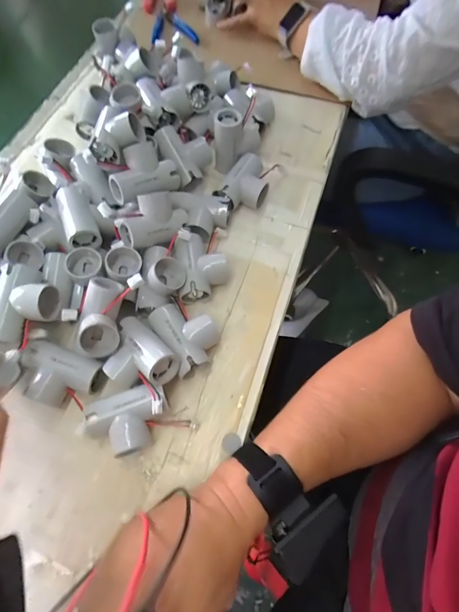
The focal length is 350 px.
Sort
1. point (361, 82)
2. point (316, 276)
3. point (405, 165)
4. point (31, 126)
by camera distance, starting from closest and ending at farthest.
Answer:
point (361, 82), point (31, 126), point (405, 165), point (316, 276)

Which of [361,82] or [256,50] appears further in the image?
[256,50]

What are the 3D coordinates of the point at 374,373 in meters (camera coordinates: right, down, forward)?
(0.123, 0.057, 0.294)

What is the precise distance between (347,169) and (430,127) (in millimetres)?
206

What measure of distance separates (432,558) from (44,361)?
351mm

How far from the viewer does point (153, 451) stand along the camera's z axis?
1.084 ft

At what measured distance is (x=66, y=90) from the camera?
548 mm

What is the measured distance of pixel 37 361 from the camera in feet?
1.088

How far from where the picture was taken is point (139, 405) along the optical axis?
31.5 cm

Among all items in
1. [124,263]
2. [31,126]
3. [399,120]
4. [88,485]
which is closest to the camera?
[88,485]

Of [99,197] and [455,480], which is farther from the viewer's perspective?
[99,197]

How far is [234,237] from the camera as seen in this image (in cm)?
42.6

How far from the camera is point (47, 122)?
1.711ft

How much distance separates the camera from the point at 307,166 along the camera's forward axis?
47.6 cm

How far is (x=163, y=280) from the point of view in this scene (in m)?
0.371

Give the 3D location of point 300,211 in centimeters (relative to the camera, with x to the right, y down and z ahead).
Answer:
(9.1, -12.2, 44.7)

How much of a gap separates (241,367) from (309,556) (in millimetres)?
169

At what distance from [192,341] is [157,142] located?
25.7 cm

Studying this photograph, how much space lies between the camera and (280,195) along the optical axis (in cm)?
45.2

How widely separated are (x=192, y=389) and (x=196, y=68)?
0.407m

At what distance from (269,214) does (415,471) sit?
314 mm

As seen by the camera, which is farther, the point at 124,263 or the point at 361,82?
the point at 361,82

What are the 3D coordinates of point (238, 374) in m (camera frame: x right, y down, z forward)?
(0.009, 0.072, 0.363)
